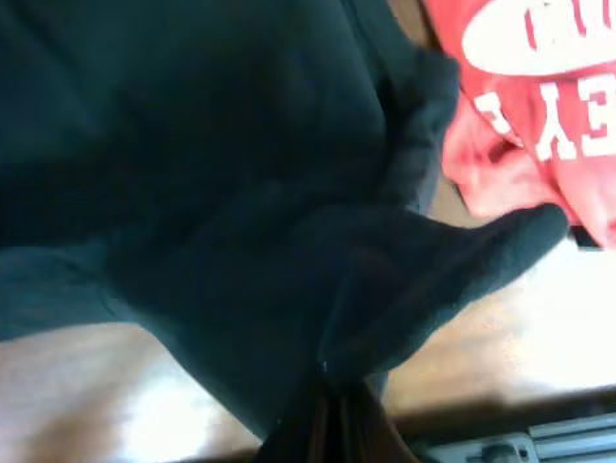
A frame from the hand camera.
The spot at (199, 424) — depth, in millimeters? 410
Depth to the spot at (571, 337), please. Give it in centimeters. 30.4
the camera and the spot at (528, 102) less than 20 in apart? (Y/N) Y.
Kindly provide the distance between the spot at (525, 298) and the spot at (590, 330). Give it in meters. 0.053
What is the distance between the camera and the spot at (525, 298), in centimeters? 30.6
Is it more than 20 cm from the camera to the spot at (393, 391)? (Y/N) Y.
